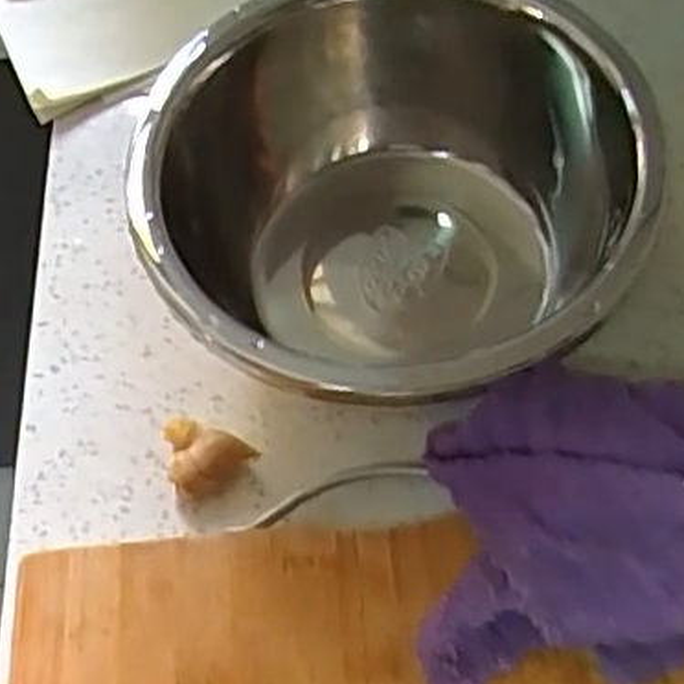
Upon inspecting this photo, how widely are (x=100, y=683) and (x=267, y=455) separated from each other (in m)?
0.116

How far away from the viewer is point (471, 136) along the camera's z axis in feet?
1.726

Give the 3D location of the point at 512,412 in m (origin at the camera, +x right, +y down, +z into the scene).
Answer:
(0.070, 0.029, 0.420)

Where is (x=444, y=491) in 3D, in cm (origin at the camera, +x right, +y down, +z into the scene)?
(4.3, 6.3, 43.6)

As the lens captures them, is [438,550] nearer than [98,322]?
Yes

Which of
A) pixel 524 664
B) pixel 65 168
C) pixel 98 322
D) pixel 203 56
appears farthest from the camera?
pixel 65 168

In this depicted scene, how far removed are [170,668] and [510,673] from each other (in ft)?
0.427

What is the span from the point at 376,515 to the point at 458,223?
0.162 m

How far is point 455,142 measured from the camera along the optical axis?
53.1cm

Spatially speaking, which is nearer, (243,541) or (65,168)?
(243,541)

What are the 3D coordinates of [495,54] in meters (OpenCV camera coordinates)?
(0.074, -0.139, 0.486)

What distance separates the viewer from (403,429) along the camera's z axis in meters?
0.456

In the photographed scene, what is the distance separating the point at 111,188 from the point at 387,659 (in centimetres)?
28.5

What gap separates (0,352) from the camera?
102.2 cm

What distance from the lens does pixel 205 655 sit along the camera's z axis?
0.402m

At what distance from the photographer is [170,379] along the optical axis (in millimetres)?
482

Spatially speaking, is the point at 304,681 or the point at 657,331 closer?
the point at 304,681

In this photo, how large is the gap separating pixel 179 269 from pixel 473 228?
0.182m

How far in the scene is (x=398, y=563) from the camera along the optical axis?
16.36 inches

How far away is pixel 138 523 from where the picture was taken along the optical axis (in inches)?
17.74

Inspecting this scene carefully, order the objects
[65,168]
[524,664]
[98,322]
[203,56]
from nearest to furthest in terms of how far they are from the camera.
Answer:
1. [524,664]
2. [203,56]
3. [98,322]
4. [65,168]

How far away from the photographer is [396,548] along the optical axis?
0.420m

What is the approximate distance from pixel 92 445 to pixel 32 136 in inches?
13.91
